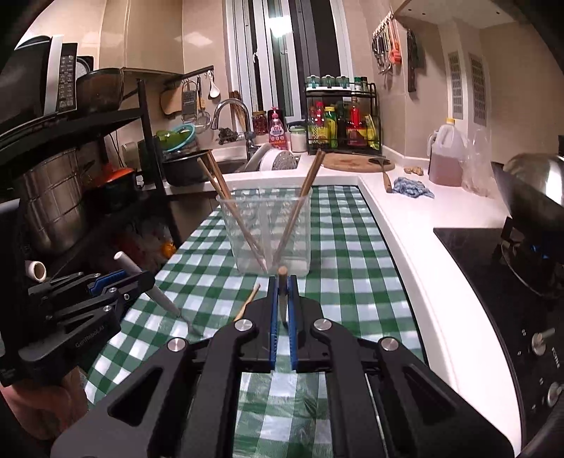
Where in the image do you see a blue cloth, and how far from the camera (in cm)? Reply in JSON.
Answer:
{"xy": [412, 186], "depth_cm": 52.8}

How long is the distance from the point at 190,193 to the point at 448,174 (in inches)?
40.09

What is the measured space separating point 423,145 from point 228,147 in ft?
3.693

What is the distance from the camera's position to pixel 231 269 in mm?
418

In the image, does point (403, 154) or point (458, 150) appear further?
point (403, 154)

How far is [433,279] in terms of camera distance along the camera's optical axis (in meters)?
0.258

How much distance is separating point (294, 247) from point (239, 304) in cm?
13.1

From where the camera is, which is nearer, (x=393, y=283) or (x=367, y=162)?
(x=393, y=283)

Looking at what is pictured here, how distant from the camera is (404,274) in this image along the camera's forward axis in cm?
31.3

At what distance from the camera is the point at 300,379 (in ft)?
0.709

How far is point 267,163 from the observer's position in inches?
35.35

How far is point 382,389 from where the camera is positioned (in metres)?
0.051

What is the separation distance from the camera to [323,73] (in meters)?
1.069

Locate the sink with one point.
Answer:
(246, 155)

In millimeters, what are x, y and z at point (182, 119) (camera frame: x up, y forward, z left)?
(762, 1229, 682)

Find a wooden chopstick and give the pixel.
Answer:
(282, 292)

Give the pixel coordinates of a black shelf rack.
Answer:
(88,130)

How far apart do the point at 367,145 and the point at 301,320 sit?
1160mm

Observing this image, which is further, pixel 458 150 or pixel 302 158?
pixel 302 158

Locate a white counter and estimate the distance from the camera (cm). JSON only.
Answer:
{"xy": [423, 225], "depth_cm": 39.2}

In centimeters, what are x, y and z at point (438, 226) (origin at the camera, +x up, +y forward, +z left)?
(1.0, 38.2, -34.0)

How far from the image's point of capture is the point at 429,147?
641mm

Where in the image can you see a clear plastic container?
[269,232]
